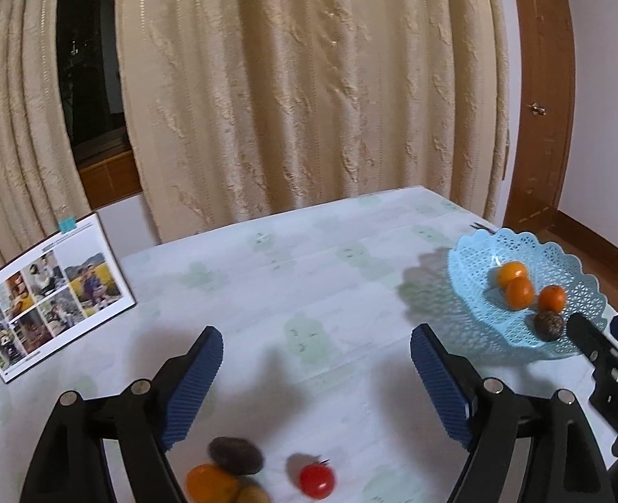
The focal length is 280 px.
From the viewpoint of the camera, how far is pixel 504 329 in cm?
24.6

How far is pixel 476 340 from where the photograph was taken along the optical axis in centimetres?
24.7

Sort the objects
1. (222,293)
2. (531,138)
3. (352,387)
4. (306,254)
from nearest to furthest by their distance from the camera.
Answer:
(352,387) < (222,293) < (306,254) < (531,138)

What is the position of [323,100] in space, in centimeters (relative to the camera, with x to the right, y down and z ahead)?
(3.4, -37.2, 62.7)

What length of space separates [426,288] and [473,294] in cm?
5.9

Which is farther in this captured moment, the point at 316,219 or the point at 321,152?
the point at 321,152

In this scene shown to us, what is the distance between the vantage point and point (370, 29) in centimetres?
58.9

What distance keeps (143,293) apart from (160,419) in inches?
14.32

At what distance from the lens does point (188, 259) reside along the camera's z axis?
1.372 ft

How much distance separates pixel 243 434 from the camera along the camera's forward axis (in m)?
0.196

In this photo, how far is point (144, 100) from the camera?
18.24 inches

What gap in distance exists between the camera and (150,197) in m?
0.544

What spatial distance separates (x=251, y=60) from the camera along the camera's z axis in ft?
1.796

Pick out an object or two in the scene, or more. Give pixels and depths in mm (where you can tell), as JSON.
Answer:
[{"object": "blue basket", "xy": [467, 271], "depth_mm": 306}, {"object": "beige curtain", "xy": [311, 87], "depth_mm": 625}, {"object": "photo card", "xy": [49, 303]}, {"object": "red tomato", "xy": [316, 481], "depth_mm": 143}, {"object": "dark round fruit", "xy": [236, 455], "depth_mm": 154}, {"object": "table", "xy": [320, 271], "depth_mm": 373}]

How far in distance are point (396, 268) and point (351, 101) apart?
0.434 meters

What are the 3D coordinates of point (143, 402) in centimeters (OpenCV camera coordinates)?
(-4.8, 4.3, 6.3)

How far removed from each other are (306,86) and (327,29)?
0.528 ft

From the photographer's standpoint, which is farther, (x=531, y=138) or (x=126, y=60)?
(x=531, y=138)
